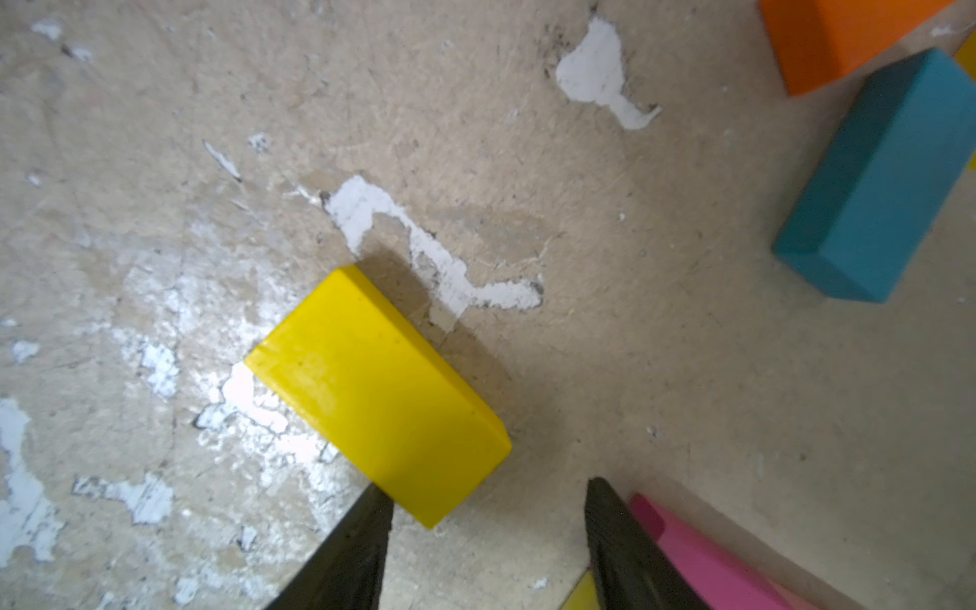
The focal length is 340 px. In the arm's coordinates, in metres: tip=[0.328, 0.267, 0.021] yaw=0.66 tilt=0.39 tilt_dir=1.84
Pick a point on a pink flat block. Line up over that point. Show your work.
Pink flat block: pixel (702, 555)
Where the gripper would land: (482, 477)
Error right in the image ≈ 0.064 m
Error up in the image ≈ -0.020 m
Image right, in the arm's axes = (cos(yaw), sin(yaw)) = (cos(0.66), sin(0.66)) = (0.790, 0.613)
Image up, in the arm's axes = (-sin(yaw), cos(yaw)) = (-0.613, 0.790)
Move = error right · image right + error up · image up = 0.064 · (0.790, 0.613) + (-0.020) · (-0.613, 0.790) = (0.063, 0.023) m
New position = tip + move = (0.328, 0.267) + (0.063, 0.023) = (0.391, 0.290) m
Length of the move = √(0.063² + 0.023²) = 0.067 m
Lined up already (within 0.02 m)? 0.067 ≥ 0.02, so no
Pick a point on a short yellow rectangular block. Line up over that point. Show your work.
Short yellow rectangular block: pixel (378, 396)
Where the gripper would land: (482, 477)
Error right in the image ≈ -0.027 m
Error up in the image ≈ 0.030 m
Image right, in the arm's axes = (cos(yaw), sin(yaw)) = (cos(0.66), sin(0.66)) = (0.790, 0.613)
Image up, in the arm's axes = (-sin(yaw), cos(yaw)) = (-0.613, 0.790)
Move = error right · image right + error up · image up = -0.027 · (0.790, 0.613) + 0.030 · (-0.613, 0.790) = (-0.040, 0.007) m
New position = tip + move = (0.328, 0.267) + (-0.040, 0.007) = (0.288, 0.274) m
Length of the move = √((-0.040)² + 0.007²) = 0.041 m
Lined up already (within 0.02 m)? 0.041 ≥ 0.02, so no
